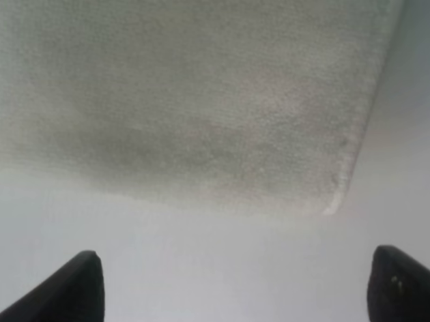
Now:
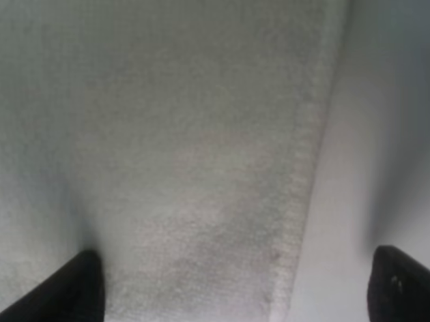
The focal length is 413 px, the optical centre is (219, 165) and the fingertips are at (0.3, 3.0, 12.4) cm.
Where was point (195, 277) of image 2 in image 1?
[275, 159]
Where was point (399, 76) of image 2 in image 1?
out of view
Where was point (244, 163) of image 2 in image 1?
[325, 64]
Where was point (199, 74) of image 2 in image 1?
out of view
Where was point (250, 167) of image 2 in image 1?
[330, 68]
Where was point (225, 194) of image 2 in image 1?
[306, 90]
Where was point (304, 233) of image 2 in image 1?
[368, 125]
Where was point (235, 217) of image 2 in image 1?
[313, 109]
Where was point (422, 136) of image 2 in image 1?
out of view
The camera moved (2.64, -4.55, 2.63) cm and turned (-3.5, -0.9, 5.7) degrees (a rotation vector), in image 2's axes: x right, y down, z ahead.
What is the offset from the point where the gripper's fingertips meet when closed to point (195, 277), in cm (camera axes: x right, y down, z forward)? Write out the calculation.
Match in image 1: (275, 159)
Lens distortion: small
Corrected for the turn = (275, 159) rotated by (3.5, 0.9, -5.7) degrees = (280, 128)
Shift in y = 128 - 277 = -149 px
Pixels from centre = 128 - 165 = -37 px
Depth = (focal length × move down - pixels from centre × move ahead) / shift = (413 × (-4.55) - (-37) × 2.63) / (-149) = (-1879.15 - (-97.31)) / (-149) = -1781.84 / (-149) = 12.0 cm
Right of the camera = (x - centre x) × depth / focal length = (195 - 219) × 12.0 / 413 = -0.7 cm
Down from the camera = (y - centre y) × depth / focal length = (277 - 165) × 12.0 / 413 = 3.3 cm
Offset = (right, down, depth) - fingertips = (-0.7, 3.3, 12.0) - (0.3, 3.0, 12.4) = (-1.0, 0.3, -0.4) cm
Between the fingers? yes
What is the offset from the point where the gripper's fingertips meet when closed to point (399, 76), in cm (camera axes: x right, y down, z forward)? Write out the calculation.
Match in image 1: out of view, so can't triangulate
Depth by eye ≈ 10.6 cm
Right of the camera = (x - centre x) × depth / focal length = (399 - 219) × 10.6 / 413 = 4.6 cm
Down from the camera = (y - centre y) × depth / focal length = (76 - 165) × 10.6 / 413 = -2.3 cm
Offset = (right, down, depth) - fingertips = (4.6, -2.3, 10.6) - (0.3, 3.0, 12.4) = (4.3, -5.3, -1.8) cm
Between the fingers? no
